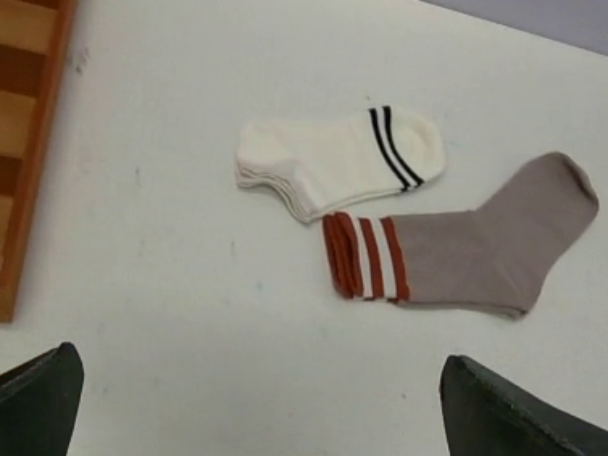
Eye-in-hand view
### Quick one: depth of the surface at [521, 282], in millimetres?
533 mm

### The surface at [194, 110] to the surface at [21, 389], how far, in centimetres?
40.7 cm

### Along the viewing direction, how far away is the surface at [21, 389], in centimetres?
11.3 cm

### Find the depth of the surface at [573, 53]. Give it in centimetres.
72.0 cm

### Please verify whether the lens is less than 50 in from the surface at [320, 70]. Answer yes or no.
Yes

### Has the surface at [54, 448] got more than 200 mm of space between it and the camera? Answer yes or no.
No

